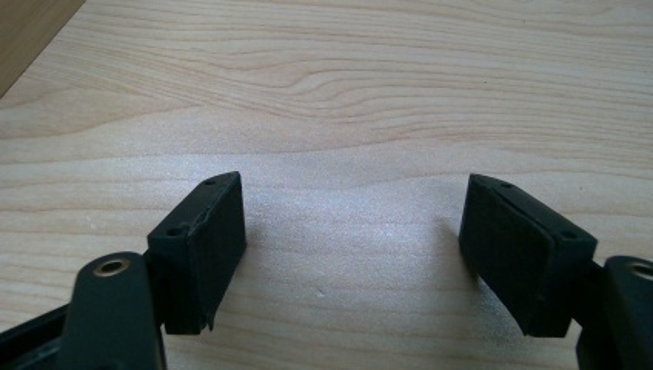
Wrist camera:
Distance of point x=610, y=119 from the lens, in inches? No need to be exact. I'd estimate 5 in.
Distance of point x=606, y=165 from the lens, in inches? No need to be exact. I'd estimate 5 in.
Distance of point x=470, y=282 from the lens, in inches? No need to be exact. I'd estimate 4 in.
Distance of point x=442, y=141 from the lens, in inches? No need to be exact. I'd estimate 5 in.
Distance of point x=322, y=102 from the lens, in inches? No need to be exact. I'd estimate 5 in.
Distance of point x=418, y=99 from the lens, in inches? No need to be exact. I'd estimate 5 in.
